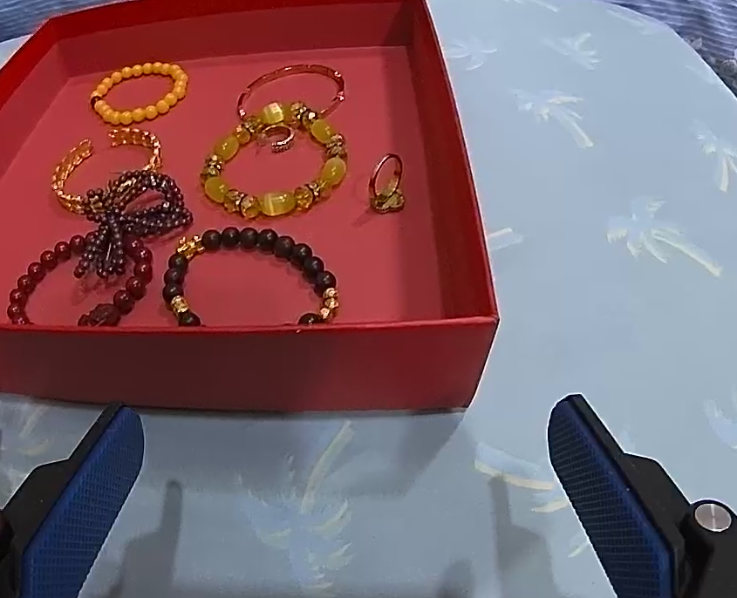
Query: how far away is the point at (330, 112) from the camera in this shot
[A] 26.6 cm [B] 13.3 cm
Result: [A] 26.6 cm
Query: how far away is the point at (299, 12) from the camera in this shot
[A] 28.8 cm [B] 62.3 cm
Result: [A] 28.8 cm
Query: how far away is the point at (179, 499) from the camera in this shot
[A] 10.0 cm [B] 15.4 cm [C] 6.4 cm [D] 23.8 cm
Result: [B] 15.4 cm
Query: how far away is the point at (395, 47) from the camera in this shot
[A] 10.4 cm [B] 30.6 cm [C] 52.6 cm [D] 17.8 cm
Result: [B] 30.6 cm
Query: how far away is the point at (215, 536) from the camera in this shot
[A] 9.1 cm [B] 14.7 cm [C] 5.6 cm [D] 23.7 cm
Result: [B] 14.7 cm
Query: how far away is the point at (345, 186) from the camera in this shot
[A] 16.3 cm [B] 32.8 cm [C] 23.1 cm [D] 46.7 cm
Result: [C] 23.1 cm
